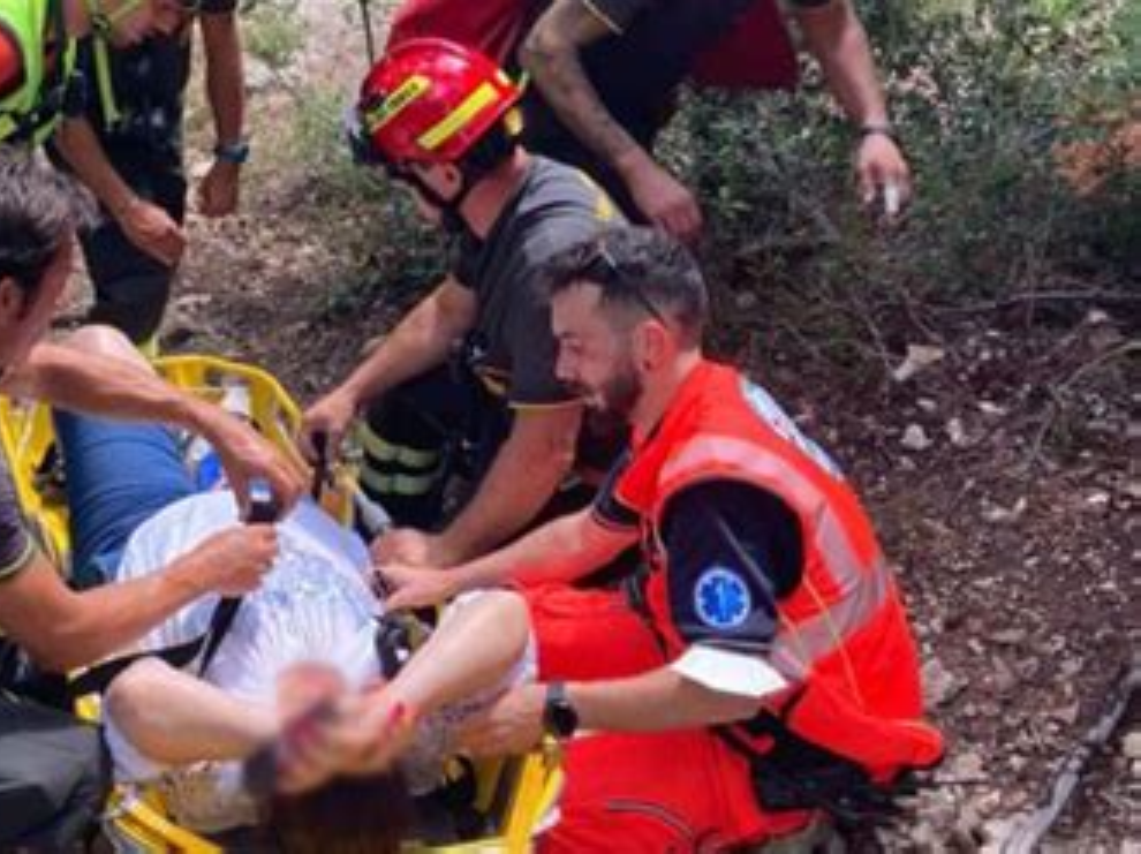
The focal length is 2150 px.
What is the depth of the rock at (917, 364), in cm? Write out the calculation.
Endpoints: (891, 378), (941, 347)
True size: about 13.7 cm
Size in the image = sqrt((941 - 891)^2 + (378 - 347)^2) = 59 px
Distance from the camera = focal length * true size / size in the image = 2150 * 13.7 / 59 = 499.2 cm
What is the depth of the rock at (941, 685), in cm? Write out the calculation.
Endpoints: (939, 657), (939, 707)
True size: about 9.7 cm
Size in the image = 707 - 657 = 50 px
Distance from the camera = focal length * true size / size in the image = 2150 * 9.7 / 50 = 417.1 cm
